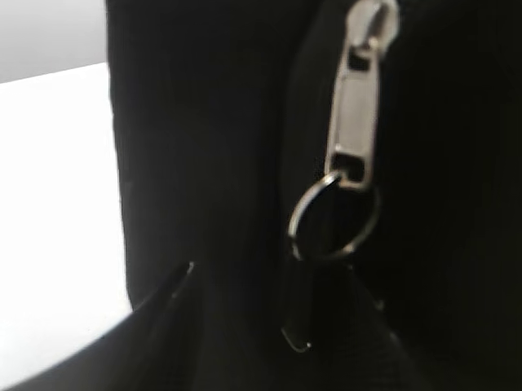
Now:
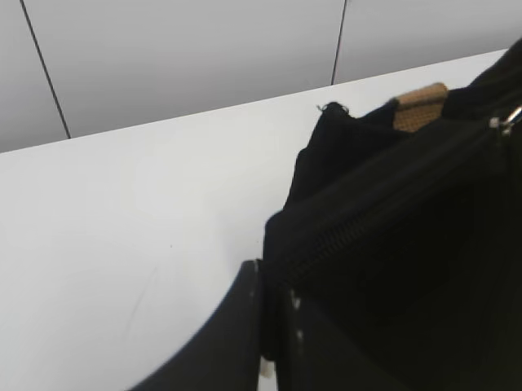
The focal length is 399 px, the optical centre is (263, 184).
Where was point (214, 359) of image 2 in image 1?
on the gripper
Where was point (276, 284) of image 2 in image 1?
on the gripper
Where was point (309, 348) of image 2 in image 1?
on the gripper
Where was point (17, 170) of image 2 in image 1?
out of view
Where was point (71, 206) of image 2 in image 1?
out of view
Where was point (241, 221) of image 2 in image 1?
[105, 187]
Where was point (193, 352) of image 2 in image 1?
on the gripper
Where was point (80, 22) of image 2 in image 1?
out of view
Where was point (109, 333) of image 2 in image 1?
out of view
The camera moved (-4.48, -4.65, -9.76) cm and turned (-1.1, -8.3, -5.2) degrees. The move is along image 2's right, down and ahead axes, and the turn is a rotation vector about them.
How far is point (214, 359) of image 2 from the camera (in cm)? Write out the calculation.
In image 1: it moves with the camera, so can't triangulate
Depth by eye ≈ 7.0 cm
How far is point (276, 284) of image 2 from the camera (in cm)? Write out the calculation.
In image 1: it moves with the camera, so can't triangulate
Depth by eye ≈ 10.2 cm
